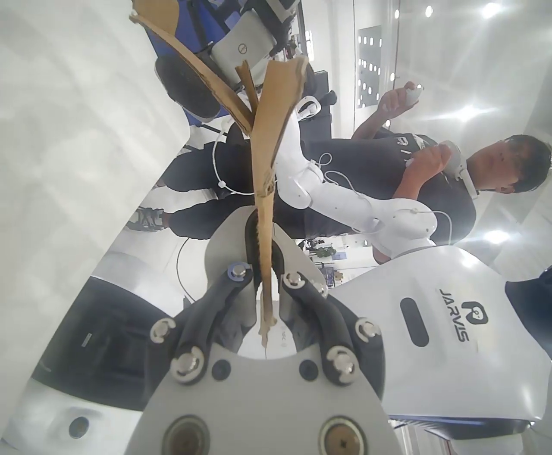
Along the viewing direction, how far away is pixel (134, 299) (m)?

About 0.71 m

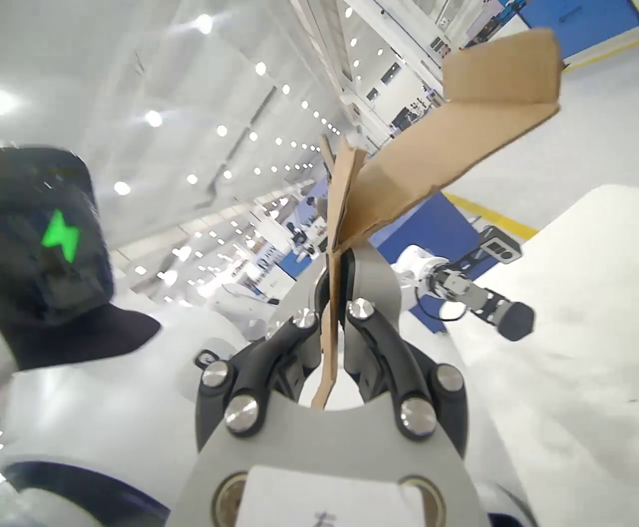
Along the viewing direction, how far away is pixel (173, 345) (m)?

About 0.30 m

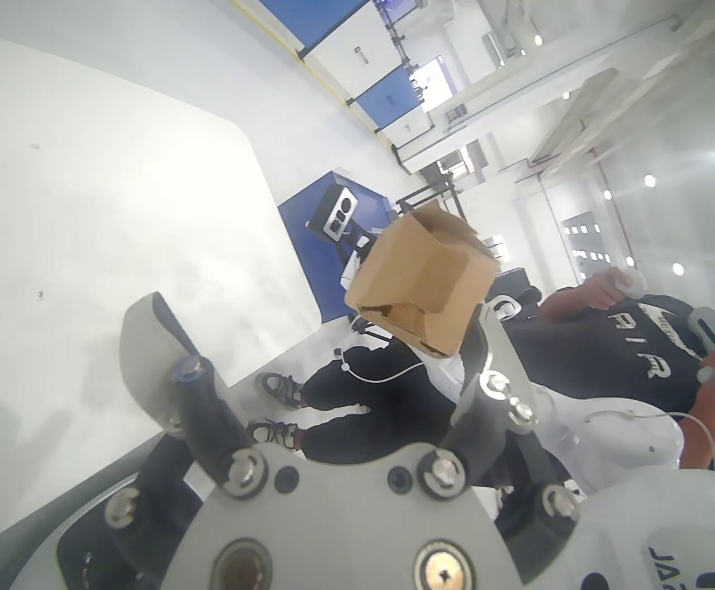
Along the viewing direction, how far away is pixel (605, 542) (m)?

About 0.18 m

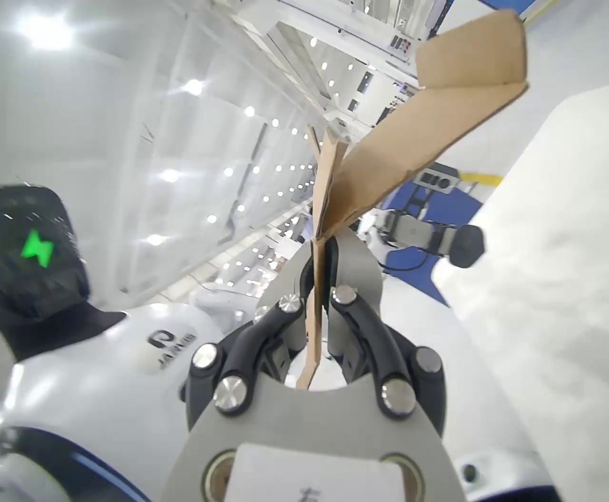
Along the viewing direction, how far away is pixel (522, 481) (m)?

About 0.48 m

